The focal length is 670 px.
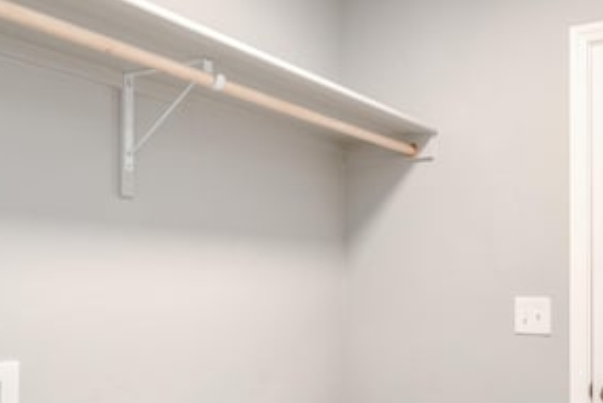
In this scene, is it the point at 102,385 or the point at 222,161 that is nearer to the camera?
the point at 102,385

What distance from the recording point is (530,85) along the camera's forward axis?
2.18m

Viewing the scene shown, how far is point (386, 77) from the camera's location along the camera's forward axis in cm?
254

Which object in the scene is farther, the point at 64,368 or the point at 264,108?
the point at 264,108

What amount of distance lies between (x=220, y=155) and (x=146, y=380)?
2.27 feet

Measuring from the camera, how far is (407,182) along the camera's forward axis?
2.44m

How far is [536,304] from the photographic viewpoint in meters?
2.08

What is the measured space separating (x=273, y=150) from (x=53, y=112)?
74cm

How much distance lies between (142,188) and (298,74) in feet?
1.68

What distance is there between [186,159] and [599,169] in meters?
1.25

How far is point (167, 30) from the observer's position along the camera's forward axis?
1642mm

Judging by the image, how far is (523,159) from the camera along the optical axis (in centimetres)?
217

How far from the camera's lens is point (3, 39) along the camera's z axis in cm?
163

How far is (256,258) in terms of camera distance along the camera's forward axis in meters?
2.19

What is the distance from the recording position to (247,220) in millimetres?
2177

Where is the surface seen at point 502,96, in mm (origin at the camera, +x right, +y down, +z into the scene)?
(689, -360, 2240)

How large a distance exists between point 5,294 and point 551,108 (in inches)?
64.3

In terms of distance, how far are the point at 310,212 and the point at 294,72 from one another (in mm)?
696

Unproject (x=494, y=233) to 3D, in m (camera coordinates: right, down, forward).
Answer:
(0.66, 0.11, 2.21)

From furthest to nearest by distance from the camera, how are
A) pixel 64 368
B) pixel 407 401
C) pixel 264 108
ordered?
pixel 407 401 → pixel 264 108 → pixel 64 368

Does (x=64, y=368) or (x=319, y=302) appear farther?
(x=319, y=302)

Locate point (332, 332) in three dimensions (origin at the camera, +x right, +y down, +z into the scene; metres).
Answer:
(0.12, 0.49, 2.48)

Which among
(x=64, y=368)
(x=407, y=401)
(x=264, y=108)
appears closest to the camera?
(x=64, y=368)
